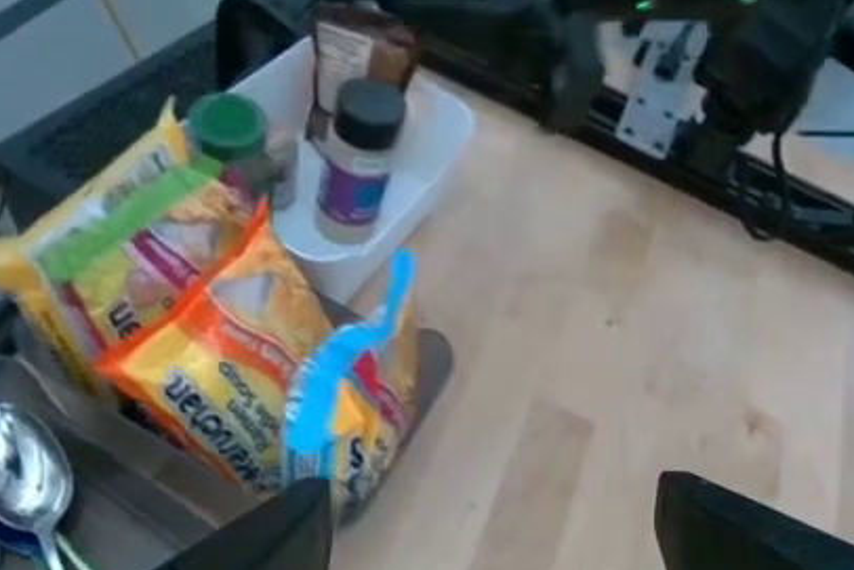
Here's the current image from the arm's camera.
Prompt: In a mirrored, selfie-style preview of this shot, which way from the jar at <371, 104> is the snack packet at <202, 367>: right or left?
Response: right

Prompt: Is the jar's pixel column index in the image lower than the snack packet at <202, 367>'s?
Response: no

